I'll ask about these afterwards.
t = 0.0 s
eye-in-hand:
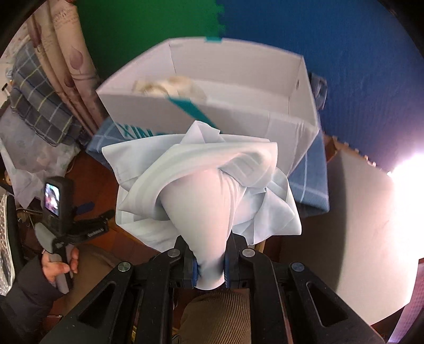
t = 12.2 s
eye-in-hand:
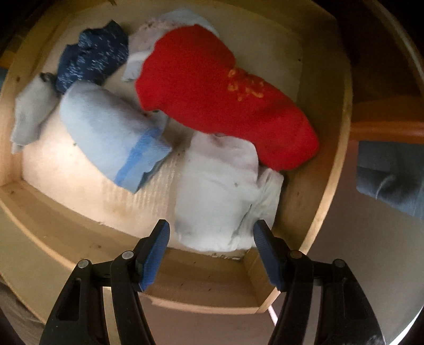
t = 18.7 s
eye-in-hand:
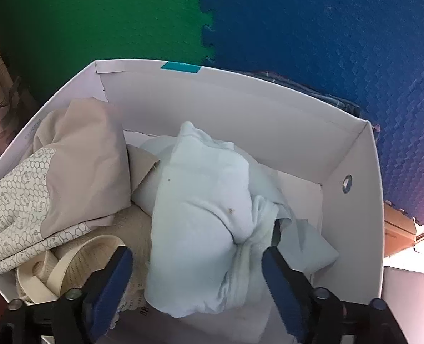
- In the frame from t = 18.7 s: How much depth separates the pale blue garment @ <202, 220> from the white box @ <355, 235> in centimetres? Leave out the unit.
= 2.4
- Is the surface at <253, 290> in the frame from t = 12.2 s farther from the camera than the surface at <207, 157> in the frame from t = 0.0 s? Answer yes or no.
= yes
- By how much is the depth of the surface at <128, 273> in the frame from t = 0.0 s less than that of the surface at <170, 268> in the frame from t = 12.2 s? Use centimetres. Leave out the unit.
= 7.7
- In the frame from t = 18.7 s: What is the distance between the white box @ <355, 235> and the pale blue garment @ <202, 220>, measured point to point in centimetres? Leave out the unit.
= 12.4
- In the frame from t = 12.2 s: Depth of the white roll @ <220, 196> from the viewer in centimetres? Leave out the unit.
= 12.1
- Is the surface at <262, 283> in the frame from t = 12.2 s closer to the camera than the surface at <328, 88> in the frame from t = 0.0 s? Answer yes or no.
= yes
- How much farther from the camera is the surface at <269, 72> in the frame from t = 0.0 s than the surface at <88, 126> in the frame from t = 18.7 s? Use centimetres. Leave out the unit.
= 13.9
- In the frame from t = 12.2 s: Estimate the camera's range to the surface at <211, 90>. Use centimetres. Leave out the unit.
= 8.8
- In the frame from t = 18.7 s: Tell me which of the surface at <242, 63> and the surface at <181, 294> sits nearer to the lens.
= surface at <181, 294>
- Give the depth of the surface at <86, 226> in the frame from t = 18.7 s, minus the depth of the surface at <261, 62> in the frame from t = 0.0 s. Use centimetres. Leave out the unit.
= -14.8
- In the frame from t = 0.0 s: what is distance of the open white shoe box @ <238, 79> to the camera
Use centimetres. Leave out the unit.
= 32.1
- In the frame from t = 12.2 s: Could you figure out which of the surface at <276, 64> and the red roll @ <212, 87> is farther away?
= surface at <276, 64>
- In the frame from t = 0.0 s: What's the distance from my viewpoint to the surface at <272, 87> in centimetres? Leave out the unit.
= 30.5
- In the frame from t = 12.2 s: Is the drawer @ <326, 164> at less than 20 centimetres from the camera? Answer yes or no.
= yes
